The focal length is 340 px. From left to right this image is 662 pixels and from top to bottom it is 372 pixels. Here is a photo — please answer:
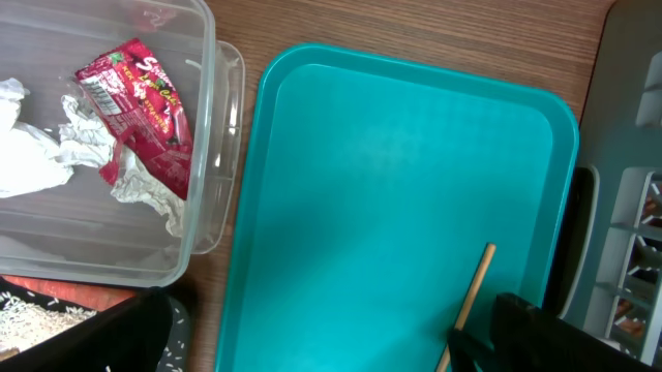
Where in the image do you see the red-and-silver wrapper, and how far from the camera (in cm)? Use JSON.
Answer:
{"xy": [140, 103], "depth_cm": 27.7}

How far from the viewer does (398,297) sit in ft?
1.09

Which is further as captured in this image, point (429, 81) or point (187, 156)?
point (429, 81)

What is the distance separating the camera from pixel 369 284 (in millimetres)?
329

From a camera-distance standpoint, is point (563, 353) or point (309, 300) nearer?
point (563, 353)

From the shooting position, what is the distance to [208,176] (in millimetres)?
292

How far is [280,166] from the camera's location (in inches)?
12.32

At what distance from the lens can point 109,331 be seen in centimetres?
7.0

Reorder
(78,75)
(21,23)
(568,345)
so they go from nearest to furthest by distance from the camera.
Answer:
(568,345)
(78,75)
(21,23)

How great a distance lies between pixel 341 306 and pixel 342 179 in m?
0.12

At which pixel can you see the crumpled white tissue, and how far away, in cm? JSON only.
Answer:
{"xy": [30, 155], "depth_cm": 27.4}

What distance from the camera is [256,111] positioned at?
0.971 ft

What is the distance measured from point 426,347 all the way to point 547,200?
0.624ft

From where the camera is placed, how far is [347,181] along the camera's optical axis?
12.56 inches

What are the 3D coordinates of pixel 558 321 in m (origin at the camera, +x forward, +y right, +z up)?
(0.074, 0.050, -0.030)

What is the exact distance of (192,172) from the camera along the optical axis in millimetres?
206

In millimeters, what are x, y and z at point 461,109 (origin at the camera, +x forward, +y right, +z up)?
(321, 124, 75)

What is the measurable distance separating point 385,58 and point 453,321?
0.871ft

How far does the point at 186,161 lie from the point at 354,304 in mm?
204
